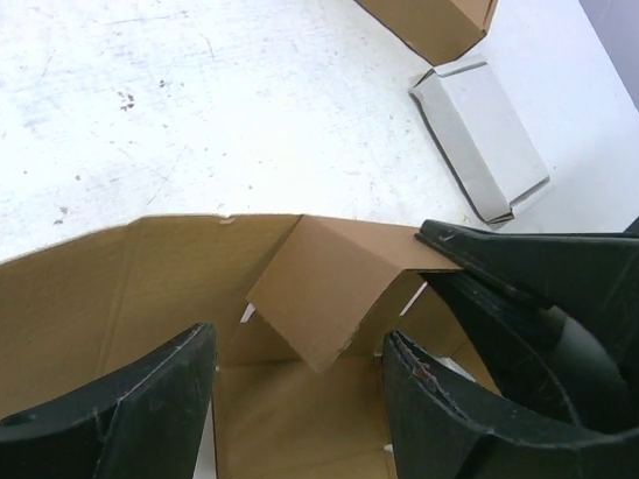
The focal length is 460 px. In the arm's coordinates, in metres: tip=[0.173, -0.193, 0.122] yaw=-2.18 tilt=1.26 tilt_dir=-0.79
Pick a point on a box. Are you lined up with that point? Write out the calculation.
Box: at (36, 325)
Going straight down, the gripper lands at: (296, 337)
Error right in the picture ≈ -0.075 m
Error up in the picture ≈ 0.000 m
Picture right, in the arm's axes = (cos(yaw), sin(yaw)) = (cos(-2.18), sin(-2.18)) = (-0.572, -0.820)
Picture up, in the arm's axes = (-sin(yaw), cos(yaw)) = (0.820, -0.572)
Move = error right * picture right + error up * picture up = -0.075 * (-0.572, -0.820) + 0.000 * (0.820, -0.572) = (0.043, 0.061) m
Target = tip + move = (0.173, -0.193) + (0.043, 0.061) = (0.216, -0.132) m
Distance to move = sqrt(0.043^2 + 0.061^2) = 0.075 m
Lined up (within 0.02 m)? 0.075 >= 0.02, so no
